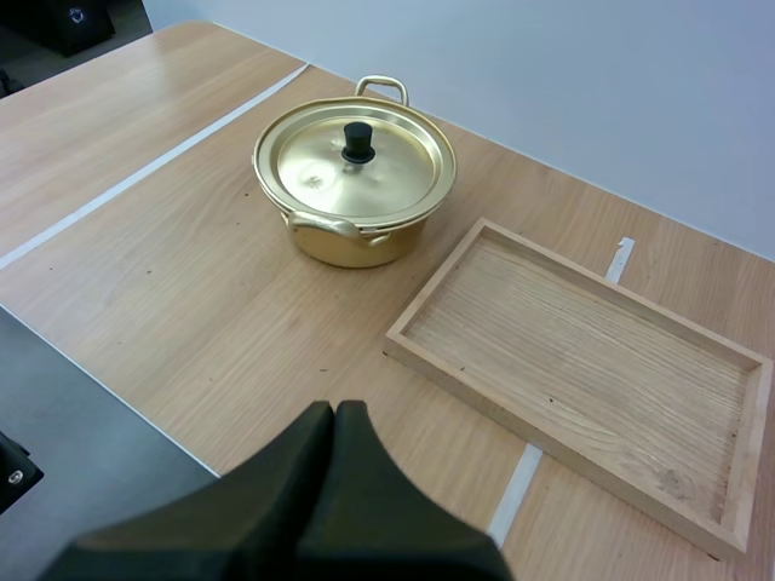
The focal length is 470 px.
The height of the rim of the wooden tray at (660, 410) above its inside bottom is 0.016 m.
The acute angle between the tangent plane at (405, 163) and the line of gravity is 77°.
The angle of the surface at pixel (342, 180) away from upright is 79°.
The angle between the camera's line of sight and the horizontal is 53°.
